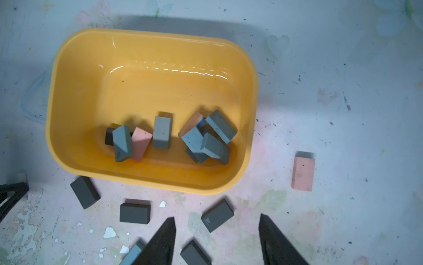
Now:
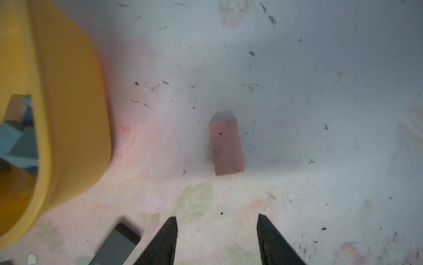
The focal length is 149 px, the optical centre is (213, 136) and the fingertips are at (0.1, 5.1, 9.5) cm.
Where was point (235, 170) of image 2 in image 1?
[306, 189]
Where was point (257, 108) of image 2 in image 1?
[326, 156]
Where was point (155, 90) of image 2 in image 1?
[267, 127]
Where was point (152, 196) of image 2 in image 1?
[248, 189]
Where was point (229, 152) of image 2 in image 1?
[305, 177]
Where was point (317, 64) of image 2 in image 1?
[370, 140]
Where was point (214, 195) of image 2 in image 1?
[286, 200]
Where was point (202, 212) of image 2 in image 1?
[276, 208]
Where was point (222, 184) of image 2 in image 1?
[293, 194]
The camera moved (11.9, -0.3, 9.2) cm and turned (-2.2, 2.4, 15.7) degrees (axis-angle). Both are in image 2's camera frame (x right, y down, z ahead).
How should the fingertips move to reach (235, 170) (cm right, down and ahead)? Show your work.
Match in image 1: (306, 189)
Lens distortion: small
Without the rotation = (306, 189) rotated by (2.2, -2.4, -15.7) degrees = (306, 156)
Parallax in x = 306 - 235 = 71 px
Pixels from centre = 306 - 213 = 93 px
Depth = (focal length × move right - pixels from centre × move ahead) / parallax = (149 × 11.9 - 93 × 9.2) / 71 = (1773.1 - 855.6) / 71 = 917.5 / 71 = 12.9 cm
Right of the camera ≈ 2.0 cm
Down from the camera ≈ 2.7 cm
Offset = (right, down, depth) - fingertips = (2.0, 2.7, 12.9) - (0.1, 5.1, 9.5) = (1.9, -2.4, 3.4) cm
Would closing now pinch that exact spot? no
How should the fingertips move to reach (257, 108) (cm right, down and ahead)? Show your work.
Match in image 1: (326, 156)
Lens distortion: small
Without the rotation = (326, 156) rotated by (2.2, -2.4, -15.7) degrees = (317, 120)
Parallax in x = 317 - 257 = 60 px
Pixels from centre = 317 - 213 = 104 px
Depth = (focal length × move right - pixels from centre × move ahead) / parallax = (149 × 11.9 - 104 × 9.2) / 60 = (1773.1 - 956.8) / 60 = 816.3 / 60 = 13.6 cm
Right of the camera ≈ 4.1 cm
Down from the camera ≈ -2.4 cm
Offset = (right, down, depth) - fingertips = (4.1, -2.4, 13.6) - (0.1, 5.1, 9.5) = (4.0, -7.5, 4.1) cm
Would closing now pinch that exact spot? no
